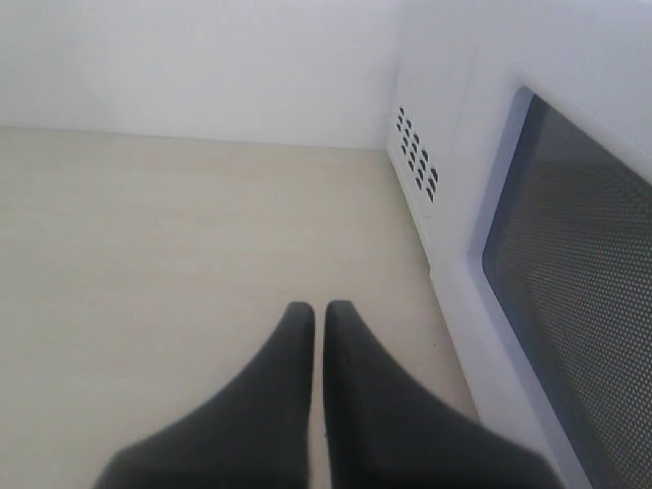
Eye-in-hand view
Operator: I'd like the distance from the camera to the surface at column 266, row 28. Answer in cm.
Robot: approximately 56.0 centimetres
Operator: If I'm looking through this camera, how far away is the surface at column 95, row 429 in cm?
Robot: approximately 29.6 centimetres
Operator: Which has more distance from the camera: the surface at column 650, row 417 or the surface at column 265, row 21?
Robot: the surface at column 265, row 21
Operator: the depth at the surface at column 311, row 39 in cm?
Robot: approximately 56.8 centimetres
Operator: How much distance lies between the surface at column 650, row 417 and the surface at column 118, row 82, point to point in cm?
Robot: approximately 59.0 centimetres
